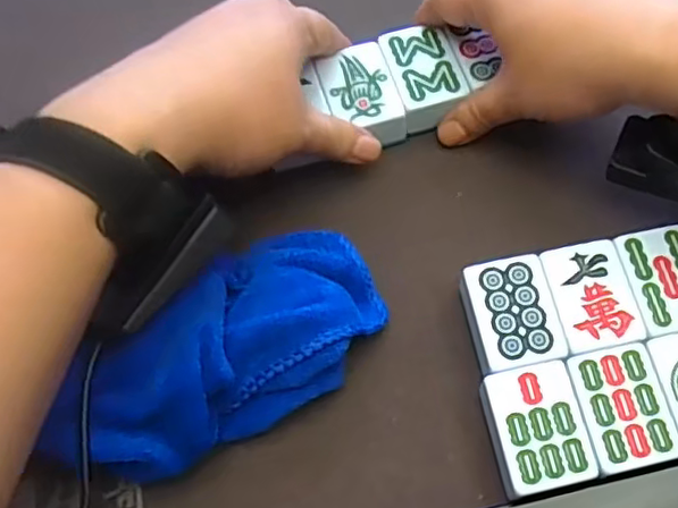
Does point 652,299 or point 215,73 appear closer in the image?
point 215,73

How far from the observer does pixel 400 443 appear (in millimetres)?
316

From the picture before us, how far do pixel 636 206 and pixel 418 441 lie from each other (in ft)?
0.548

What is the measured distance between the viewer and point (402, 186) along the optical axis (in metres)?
0.385

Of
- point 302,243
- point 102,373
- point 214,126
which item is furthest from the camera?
point 302,243

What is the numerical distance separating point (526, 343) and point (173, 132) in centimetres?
17.2

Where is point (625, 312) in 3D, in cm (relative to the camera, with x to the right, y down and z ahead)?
(13.1, 2.7, 30.3)

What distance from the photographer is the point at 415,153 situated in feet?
1.252

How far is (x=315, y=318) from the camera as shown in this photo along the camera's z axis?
1.017 feet

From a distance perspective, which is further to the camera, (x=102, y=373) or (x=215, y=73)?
(x=102, y=373)

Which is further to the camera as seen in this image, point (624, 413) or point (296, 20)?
point (296, 20)

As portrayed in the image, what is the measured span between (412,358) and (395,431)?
35 millimetres

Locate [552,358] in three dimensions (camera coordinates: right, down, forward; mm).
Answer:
(96, 47, 299)

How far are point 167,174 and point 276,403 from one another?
0.115m

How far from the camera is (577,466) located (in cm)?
27.8

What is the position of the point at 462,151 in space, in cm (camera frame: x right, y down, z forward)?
(6.9, -5.7, 37.7)

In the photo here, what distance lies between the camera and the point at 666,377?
289 millimetres

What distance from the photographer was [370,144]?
1.166ft

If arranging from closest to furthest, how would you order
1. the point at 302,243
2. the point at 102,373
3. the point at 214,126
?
the point at 214,126
the point at 102,373
the point at 302,243

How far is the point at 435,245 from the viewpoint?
0.386 m

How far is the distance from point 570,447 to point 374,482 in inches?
3.50

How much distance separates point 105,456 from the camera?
0.292 meters

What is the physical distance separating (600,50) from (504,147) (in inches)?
3.78
